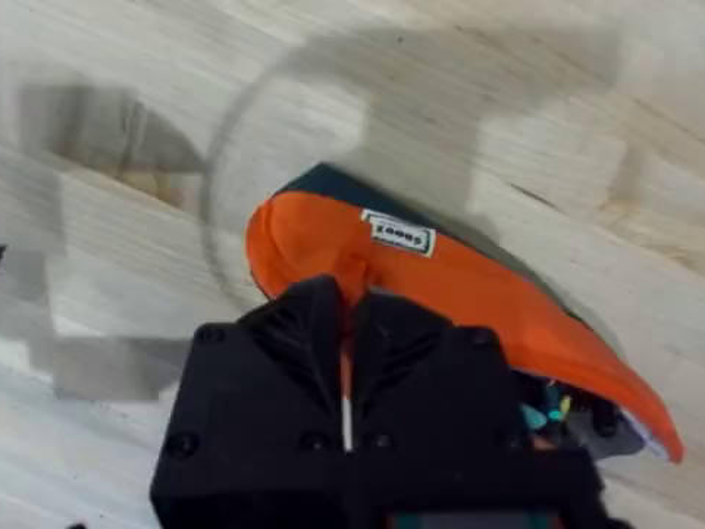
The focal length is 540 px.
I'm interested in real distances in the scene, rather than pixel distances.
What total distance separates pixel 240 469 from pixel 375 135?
8.54 inches

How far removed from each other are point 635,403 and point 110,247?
27.6 cm

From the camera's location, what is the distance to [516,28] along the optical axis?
0.271 meters

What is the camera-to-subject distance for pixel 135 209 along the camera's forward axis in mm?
298

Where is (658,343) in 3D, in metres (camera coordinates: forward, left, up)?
(0.317, -0.178, -0.046)

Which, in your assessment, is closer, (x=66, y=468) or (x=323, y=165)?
(x=323, y=165)

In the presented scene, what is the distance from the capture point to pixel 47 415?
1.099ft

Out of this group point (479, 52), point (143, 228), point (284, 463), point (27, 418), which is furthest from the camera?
point (27, 418)

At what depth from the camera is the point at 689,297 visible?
1.014ft

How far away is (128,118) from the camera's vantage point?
0.933ft

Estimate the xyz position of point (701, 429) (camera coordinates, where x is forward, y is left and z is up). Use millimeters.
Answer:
(333, -212, -101)

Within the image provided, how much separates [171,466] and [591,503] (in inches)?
2.98

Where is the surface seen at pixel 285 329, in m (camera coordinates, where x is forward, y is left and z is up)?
(0.144, 0.018, -0.018)

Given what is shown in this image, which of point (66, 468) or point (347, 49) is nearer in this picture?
point (347, 49)

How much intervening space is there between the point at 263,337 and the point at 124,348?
21.8cm

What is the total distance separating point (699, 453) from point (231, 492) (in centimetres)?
34.6

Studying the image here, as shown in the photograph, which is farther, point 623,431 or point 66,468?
point 66,468

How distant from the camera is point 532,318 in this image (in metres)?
0.235

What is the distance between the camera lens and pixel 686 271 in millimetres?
305

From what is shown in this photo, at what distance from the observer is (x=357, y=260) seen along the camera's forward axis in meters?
0.235

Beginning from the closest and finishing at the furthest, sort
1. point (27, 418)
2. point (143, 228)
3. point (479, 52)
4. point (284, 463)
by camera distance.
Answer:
point (284, 463) < point (479, 52) < point (143, 228) < point (27, 418)

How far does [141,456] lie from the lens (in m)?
0.343

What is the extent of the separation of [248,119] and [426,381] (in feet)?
0.675
